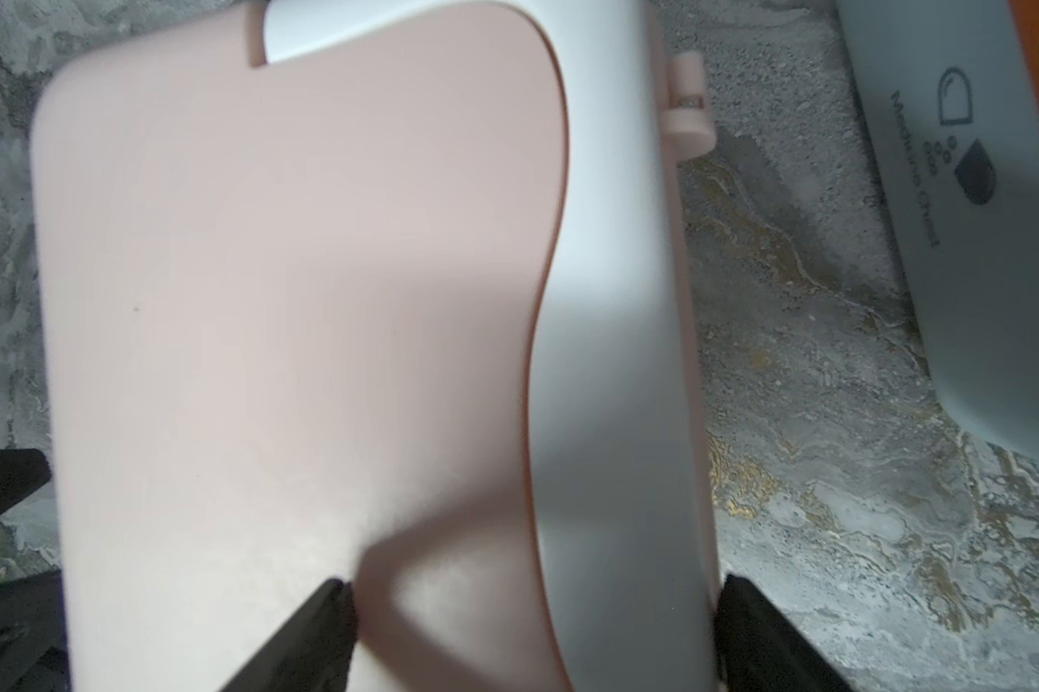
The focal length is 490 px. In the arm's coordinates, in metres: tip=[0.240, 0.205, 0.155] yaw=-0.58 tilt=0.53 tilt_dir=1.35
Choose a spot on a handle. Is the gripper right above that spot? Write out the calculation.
Handle: pixel (612, 284)
Spot straight below the gripper: (545, 610)
Offset right in the picture ≈ 0.014 m
Offset up in the picture ≈ 0.058 m
Picture right, in the arm's axes = (cos(yaw), sin(yaw)) = (cos(-0.58), sin(-0.58)) = (0.836, -0.548)
Picture up, in the arm's axes = (-sin(yaw), cos(yaw)) = (0.548, 0.836)
Move = offset right * picture right + offset up * picture up = 0.014 * (0.836, -0.548) + 0.058 * (0.548, 0.836) = (0.043, 0.041) m
Target = tip + move = (0.240, 0.205) + (0.043, 0.041) = (0.283, 0.246) m
Length of the move = sqrt(0.043^2 + 0.041^2) = 0.059 m
Lined up (within 0.02 m)? 0.059 >= 0.02, so no
